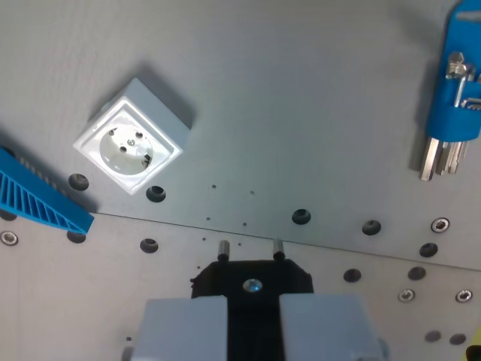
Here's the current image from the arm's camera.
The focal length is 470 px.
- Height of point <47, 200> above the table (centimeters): 2.7
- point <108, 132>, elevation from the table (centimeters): 4.7
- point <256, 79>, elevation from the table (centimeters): 0.0
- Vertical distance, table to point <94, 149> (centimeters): 4.9
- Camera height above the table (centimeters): 37.1
